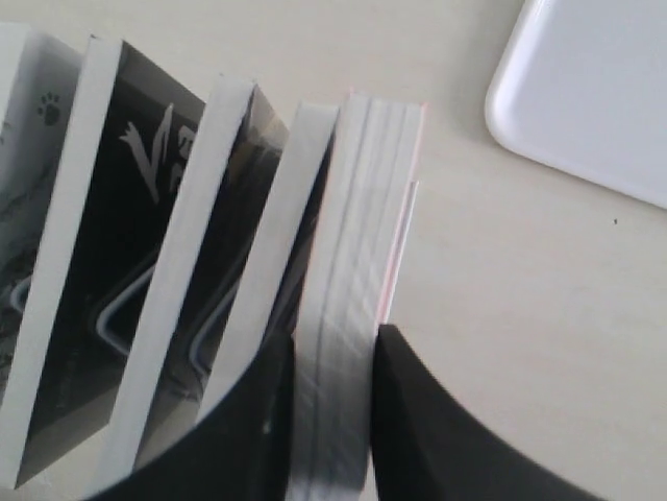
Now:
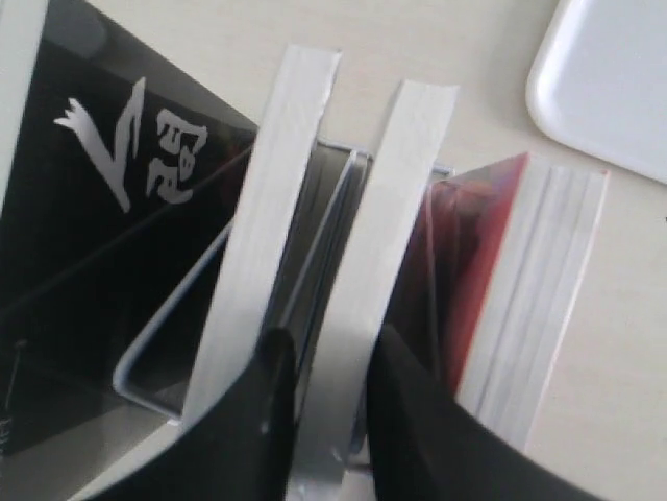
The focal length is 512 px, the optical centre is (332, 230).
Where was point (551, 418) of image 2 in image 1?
[508, 403]
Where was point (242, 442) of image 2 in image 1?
on the gripper
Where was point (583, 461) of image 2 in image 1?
[538, 445]
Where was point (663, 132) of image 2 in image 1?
[611, 142]
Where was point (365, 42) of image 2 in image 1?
[344, 65]
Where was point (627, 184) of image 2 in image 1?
[579, 190]
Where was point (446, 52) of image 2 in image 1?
[415, 73]
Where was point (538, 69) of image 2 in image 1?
[495, 87]
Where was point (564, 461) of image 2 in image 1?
[520, 444]
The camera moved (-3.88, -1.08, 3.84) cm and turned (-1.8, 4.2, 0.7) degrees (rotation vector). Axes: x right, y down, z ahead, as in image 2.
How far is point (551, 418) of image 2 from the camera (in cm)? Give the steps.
Same point in image 1: (508, 403)
Lens distortion: small
With the camera's turn undone = (508, 403) rotated by (1.8, -4.2, -0.7) degrees = (467, 380)
Shift in x = 467 - 551 = -84 px
Pixels from centre = 467 - 332 = 135 px
Depth = (focal length * move right - pixels from centre * move ahead) / shift = (512 * (-3.88) - 135 * 3.84) / (-84) = (-1986.56 - 518.4) / (-84) = -2504.96 / (-84) = 29.8 cm
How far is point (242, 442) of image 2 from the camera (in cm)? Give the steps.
Same point in image 1: it moves with the camera, so can't triangulate
Depth ~ 7.3 cm
